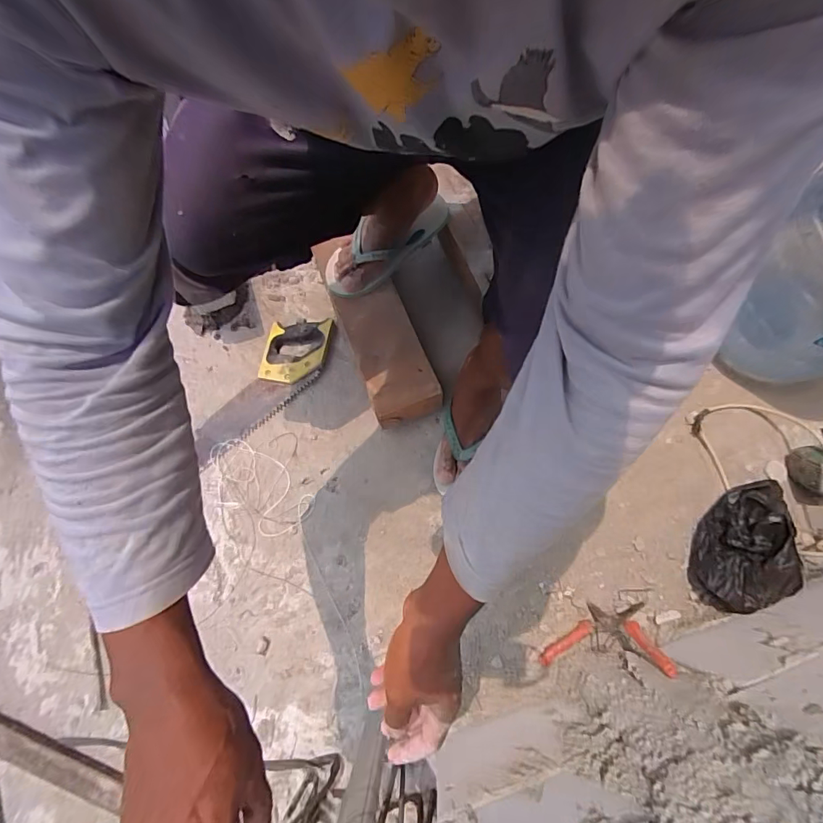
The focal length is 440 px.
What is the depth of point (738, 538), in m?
0.636
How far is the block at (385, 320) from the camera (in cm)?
82.3
